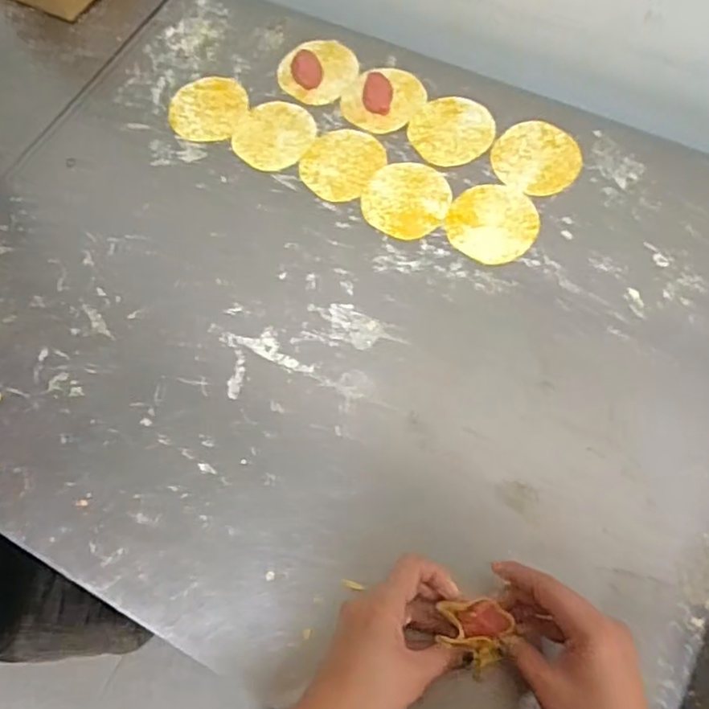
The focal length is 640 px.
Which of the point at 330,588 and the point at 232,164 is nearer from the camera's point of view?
the point at 330,588

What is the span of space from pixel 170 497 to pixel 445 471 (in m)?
0.219

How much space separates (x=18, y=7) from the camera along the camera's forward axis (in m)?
0.741

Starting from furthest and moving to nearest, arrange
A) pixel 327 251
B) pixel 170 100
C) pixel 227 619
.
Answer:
1. pixel 170 100
2. pixel 327 251
3. pixel 227 619

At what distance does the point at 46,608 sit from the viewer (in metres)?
0.809

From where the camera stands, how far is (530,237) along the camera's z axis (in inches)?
22.98

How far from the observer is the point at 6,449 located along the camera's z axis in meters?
0.524

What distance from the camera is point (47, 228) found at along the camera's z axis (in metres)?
0.610

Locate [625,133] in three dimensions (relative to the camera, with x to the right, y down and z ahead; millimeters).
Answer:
(264, -215, 624)

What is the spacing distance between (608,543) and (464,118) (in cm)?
41.8

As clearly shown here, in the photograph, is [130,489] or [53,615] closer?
[130,489]

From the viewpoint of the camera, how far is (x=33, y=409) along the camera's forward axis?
53.6cm

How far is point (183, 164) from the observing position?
0.643 metres

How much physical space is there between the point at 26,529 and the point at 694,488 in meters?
0.517

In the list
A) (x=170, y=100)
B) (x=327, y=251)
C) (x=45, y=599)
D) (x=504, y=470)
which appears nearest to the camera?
(x=504, y=470)

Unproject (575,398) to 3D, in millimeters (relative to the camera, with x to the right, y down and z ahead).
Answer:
(183, 36, 530)

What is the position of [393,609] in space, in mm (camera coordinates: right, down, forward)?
(25, 161, 404)

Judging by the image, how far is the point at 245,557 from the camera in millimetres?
486

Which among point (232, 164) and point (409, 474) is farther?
point (232, 164)

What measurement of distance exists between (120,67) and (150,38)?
5.1 cm

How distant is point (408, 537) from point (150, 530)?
20.0 centimetres

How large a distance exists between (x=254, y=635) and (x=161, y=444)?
0.165m

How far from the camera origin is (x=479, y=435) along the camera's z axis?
20.68 inches
